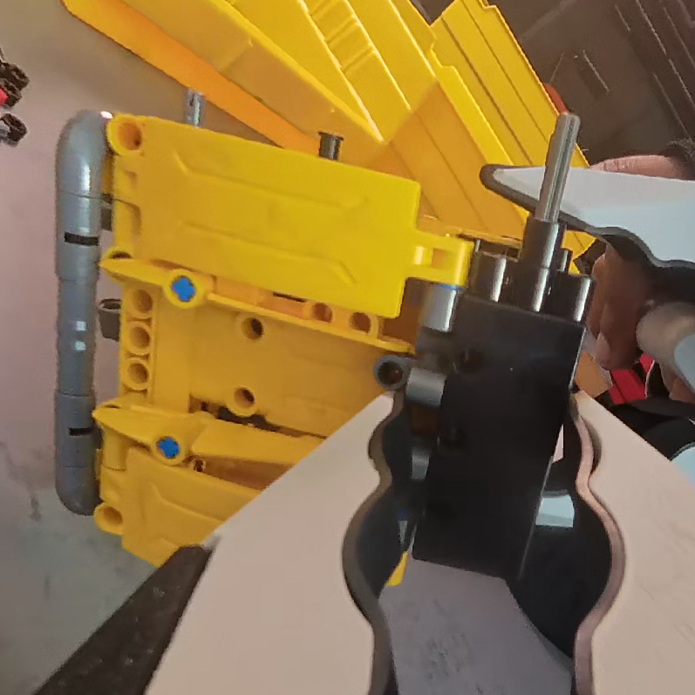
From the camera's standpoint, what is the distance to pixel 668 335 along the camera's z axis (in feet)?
0.730

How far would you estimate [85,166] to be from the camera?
145mm

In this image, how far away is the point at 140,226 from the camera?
14.6 centimetres

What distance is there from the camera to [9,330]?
21.2 centimetres

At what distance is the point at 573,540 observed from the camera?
428 mm

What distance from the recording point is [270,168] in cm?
13.5
